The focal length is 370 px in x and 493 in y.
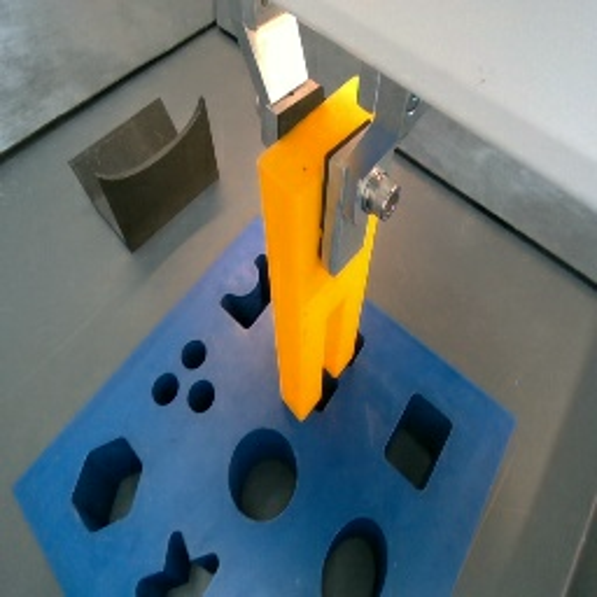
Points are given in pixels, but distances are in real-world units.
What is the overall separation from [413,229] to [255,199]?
0.172 metres

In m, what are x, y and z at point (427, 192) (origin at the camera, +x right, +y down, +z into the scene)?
(0.149, -0.089, 0.398)

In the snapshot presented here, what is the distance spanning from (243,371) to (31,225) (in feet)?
1.032

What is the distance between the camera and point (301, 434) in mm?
235

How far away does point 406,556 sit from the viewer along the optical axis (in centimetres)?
20.2

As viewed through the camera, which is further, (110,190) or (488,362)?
(110,190)

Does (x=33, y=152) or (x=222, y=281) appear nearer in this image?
(x=222, y=281)

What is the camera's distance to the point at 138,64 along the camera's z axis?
1.741 ft

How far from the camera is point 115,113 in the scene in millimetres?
496

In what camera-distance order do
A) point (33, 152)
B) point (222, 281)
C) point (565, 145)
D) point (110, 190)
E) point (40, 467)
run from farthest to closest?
point (33, 152) > point (110, 190) > point (222, 281) > point (40, 467) > point (565, 145)

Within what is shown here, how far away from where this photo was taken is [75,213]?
0.411 meters

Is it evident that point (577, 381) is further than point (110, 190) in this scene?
No

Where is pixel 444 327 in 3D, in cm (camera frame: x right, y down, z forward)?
(13.5, 1.8, 32.3)

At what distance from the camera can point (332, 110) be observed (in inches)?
5.18

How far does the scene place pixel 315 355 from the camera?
191 mm

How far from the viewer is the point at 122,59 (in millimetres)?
519

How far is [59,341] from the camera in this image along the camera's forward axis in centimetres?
33.5

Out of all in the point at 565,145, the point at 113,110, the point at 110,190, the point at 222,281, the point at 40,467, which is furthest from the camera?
the point at 113,110

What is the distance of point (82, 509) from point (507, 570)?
27.7 cm

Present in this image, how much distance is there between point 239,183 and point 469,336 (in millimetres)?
270

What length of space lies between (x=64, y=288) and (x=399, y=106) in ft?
1.216

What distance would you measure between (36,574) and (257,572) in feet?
0.551

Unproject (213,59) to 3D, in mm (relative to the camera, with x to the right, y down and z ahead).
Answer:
(-118, -273, 547)
